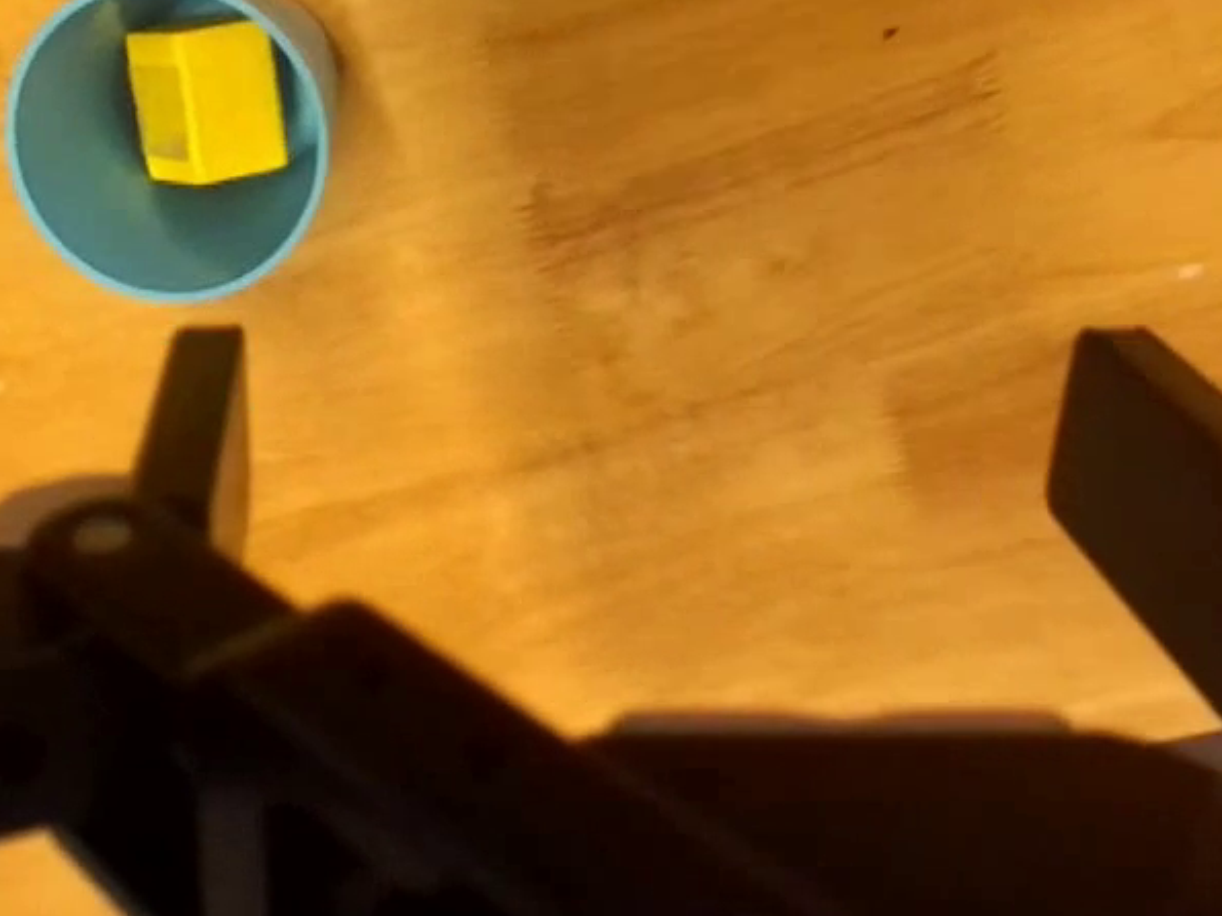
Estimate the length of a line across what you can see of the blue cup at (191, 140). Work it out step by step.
True size ≈ 8.9 cm
Edge pixels: (5, 128), (328, 150)
Apparent size = √((328 − 5)² + (150 − 128)²) = 324 px
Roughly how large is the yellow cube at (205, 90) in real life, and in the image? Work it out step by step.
True size ≈ 4.5 cm
Edge pixels: (197, 25), (218, 184)
Apparent size = √((218 − 197)² + (184 − 25)²) = 160 px
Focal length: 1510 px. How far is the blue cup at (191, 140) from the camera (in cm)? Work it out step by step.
Depth = focal length × true size ÷ apparent size = 1510 × 8.9 ÷ 324 = 41.5 cm
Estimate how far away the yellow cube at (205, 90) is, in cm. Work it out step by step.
Depth = focal length × true size ÷ apparent size = 1510 × 4.5 ÷ 160 = 42.5 cm
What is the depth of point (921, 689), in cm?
45.8
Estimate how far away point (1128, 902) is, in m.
0.082
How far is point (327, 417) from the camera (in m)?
0.458
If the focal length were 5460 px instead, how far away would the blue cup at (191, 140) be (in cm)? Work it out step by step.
Depth = focal length × true size ÷ apparent size = 5460 × 8.9 ÷ 324 = 150.0 cm
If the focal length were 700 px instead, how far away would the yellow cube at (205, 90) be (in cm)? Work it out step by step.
Depth = focal length × true size ÷ apparent size = 700 × 4.5 ÷ 160 = 19.7 cm
